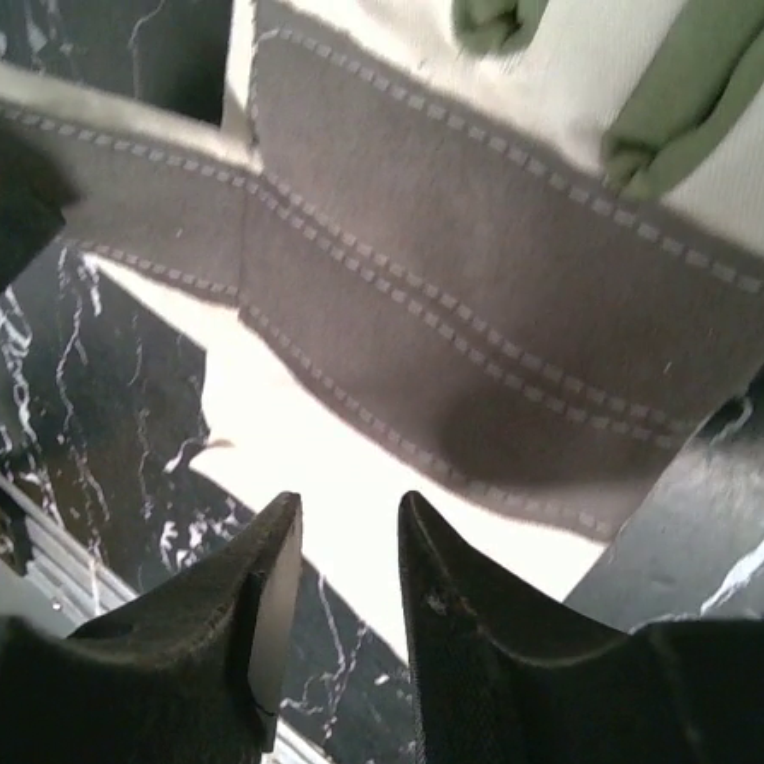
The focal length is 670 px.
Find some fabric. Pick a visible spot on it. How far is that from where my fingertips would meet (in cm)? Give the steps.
Where the fingertips would meet: at (350, 506), depth ≈ 14.9 cm
Fabric: at (720, 52), depth ≈ 9.5 cm
Ahead = object depth - fingertip depth = 9.5 - 14.9 = -5.4 cm
Right of the fingertips ≈ 5.4 cm
Down from the fingertips ≈ -7.2 cm
Straight-line distance = sqrt(ahead^2 + right^2 + down^2) = sqrt((-5.4)^2 + 5.4^2 + (-7.2)^2) = 10.5 cm
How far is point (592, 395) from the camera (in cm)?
13.5
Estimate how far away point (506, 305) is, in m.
0.134
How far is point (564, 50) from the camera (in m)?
0.105
